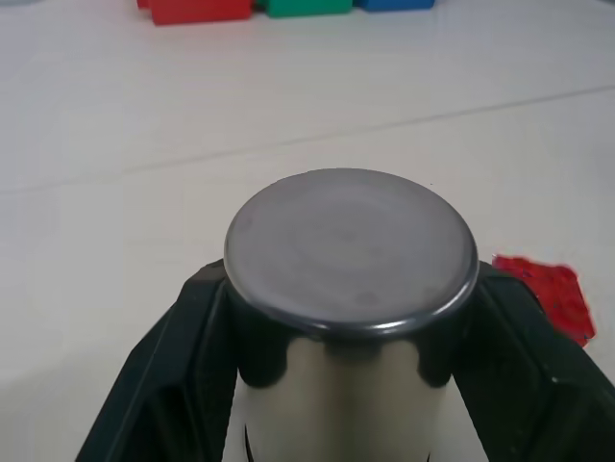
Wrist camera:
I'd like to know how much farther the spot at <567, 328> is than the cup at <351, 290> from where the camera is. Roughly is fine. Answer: 0.06 meters
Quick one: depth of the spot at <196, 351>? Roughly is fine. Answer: 0.06 meters
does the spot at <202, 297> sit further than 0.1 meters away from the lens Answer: No
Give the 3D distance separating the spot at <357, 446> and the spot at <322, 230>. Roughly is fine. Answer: 0.04 meters
